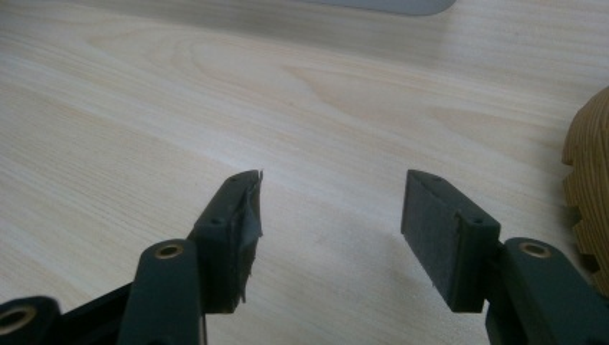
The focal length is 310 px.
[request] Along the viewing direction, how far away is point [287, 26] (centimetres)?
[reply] roughly 19.9 cm
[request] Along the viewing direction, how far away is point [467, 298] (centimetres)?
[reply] roughly 7.2 cm
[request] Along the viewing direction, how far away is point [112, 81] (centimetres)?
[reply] roughly 20.2 cm
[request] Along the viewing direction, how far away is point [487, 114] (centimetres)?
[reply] roughly 14.8 cm
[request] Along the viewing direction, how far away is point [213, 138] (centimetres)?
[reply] roughly 16.7 cm
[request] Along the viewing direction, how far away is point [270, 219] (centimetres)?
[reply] roughly 14.2 cm
